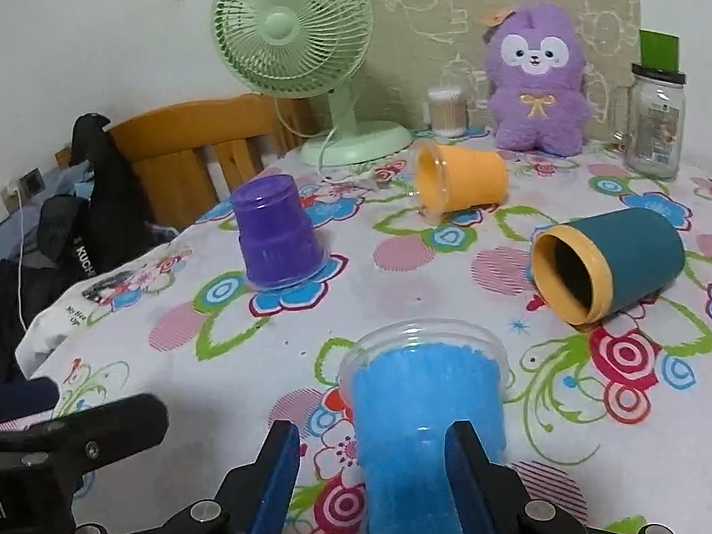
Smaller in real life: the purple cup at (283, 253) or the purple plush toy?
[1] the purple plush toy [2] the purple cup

2

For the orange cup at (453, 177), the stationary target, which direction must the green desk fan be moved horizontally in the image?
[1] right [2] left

1

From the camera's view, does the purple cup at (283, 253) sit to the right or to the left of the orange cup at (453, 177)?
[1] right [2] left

2

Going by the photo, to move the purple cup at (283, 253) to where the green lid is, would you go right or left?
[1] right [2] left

1

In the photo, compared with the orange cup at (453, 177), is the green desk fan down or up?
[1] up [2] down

1

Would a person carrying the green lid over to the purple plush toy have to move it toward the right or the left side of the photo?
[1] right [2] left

2

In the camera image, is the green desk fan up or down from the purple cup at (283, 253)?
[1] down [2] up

2

